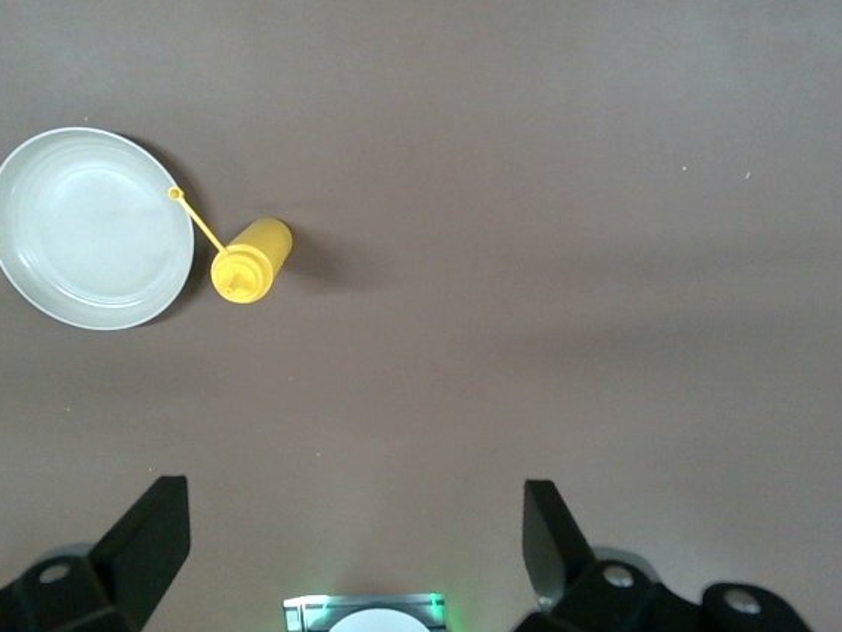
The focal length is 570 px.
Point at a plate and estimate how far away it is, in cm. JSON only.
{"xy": [91, 237], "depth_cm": 57.1}
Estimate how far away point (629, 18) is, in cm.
52.7
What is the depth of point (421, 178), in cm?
56.2
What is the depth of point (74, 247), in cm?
57.4
